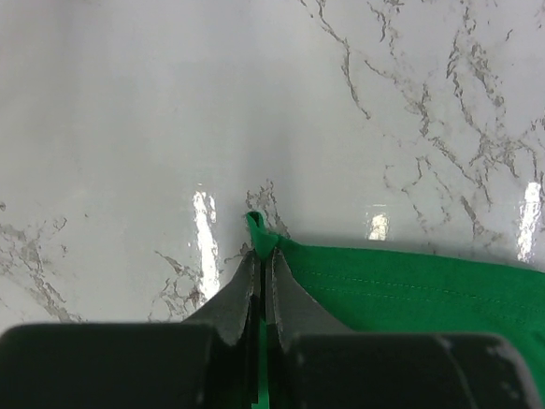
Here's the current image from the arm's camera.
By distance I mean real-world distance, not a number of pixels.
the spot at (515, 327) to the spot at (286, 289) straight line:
0.116 m
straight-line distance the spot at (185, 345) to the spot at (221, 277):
0.125 m
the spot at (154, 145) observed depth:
0.146 m
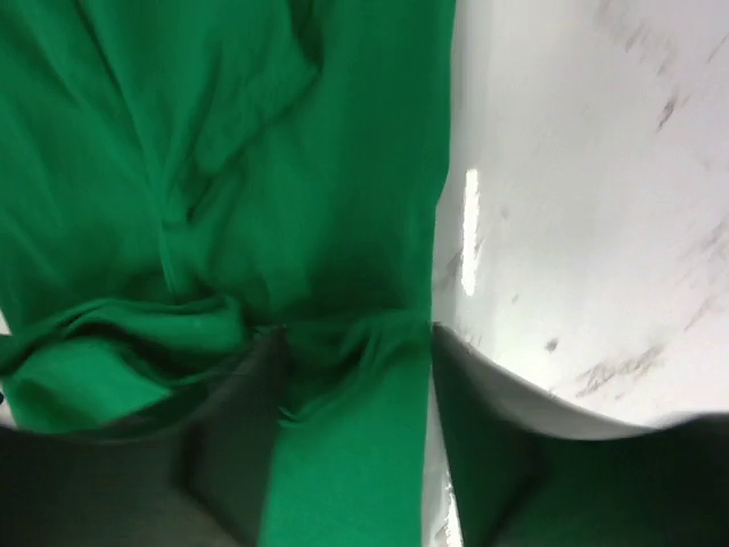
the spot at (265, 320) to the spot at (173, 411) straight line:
0.097 m
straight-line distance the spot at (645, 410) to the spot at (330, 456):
0.143 m
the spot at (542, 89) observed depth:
0.154 m
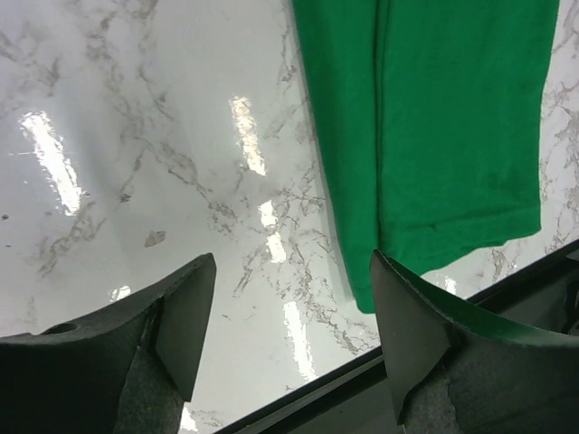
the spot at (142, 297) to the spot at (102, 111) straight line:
0.091 m
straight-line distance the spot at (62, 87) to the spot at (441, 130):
0.196 m
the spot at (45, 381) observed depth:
0.051 m
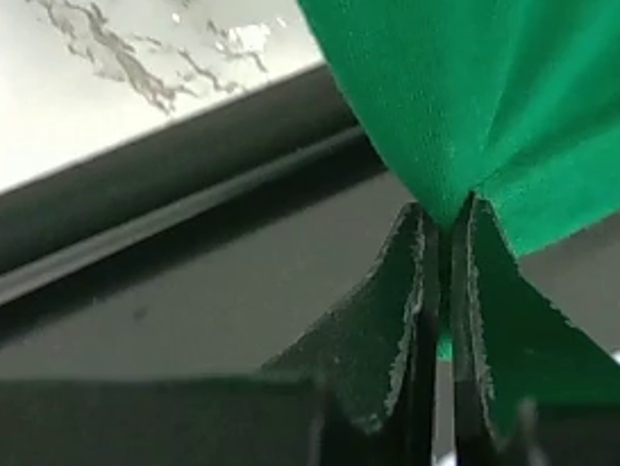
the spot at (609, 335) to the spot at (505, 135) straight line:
0.169 m
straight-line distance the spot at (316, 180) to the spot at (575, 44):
0.081 m
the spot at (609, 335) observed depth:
0.292 m
